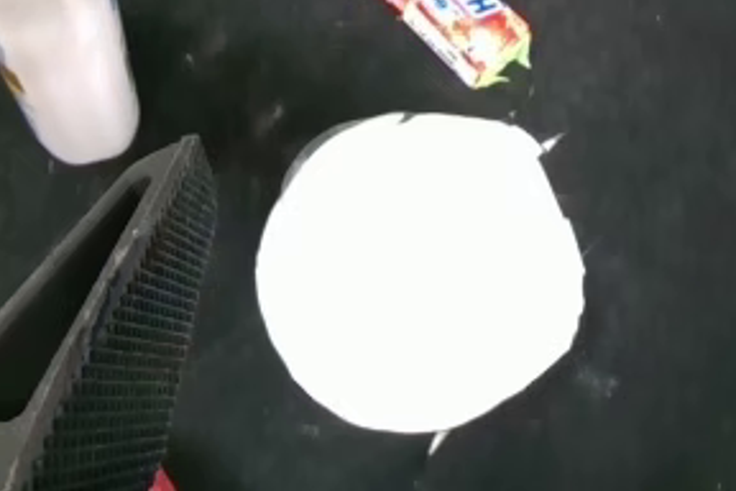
- Is the breadth of the dish smaller than 20 cm?
- yes
- How much distance separates the camera from the dish, in centimetres?
- approximately 26.1 cm
